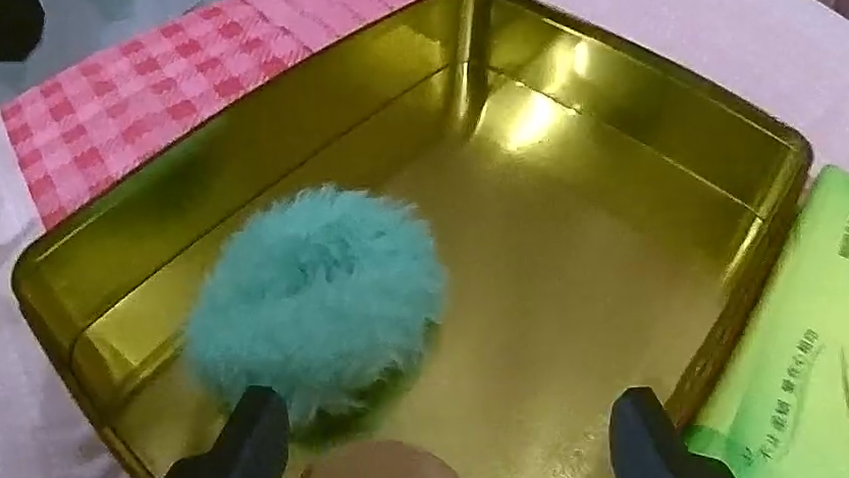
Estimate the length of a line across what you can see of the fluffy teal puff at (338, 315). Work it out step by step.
Physical size ≈ 7.2 cm
Edges: (218, 257), (421, 356)
Size in pixels = √((421 − 218)² + (356 − 257)²) = 226 px
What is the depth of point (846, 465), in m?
0.118
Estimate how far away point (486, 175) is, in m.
0.259
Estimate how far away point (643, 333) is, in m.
0.211
